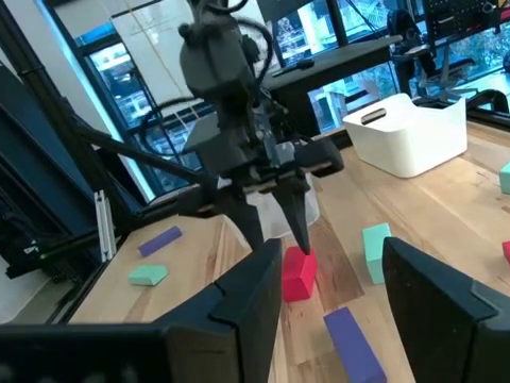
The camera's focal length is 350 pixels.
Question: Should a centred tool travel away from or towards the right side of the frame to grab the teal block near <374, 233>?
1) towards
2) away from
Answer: 1

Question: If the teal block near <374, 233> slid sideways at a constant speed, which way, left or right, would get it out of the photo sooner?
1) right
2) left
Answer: 1

